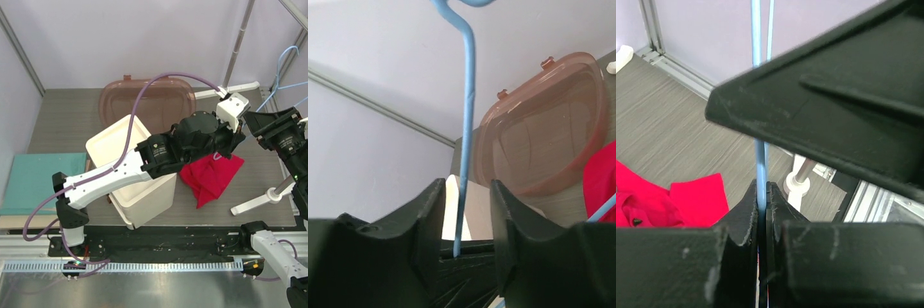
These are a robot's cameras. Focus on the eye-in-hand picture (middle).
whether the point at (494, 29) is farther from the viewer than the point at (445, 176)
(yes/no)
no
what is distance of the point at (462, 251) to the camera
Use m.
0.158 m
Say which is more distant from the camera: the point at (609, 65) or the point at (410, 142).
the point at (410, 142)
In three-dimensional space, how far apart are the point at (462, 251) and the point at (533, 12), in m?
0.632 m
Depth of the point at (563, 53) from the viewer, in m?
0.693 m
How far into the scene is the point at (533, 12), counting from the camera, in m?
0.606 m
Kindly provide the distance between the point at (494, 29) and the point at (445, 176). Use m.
0.678 m
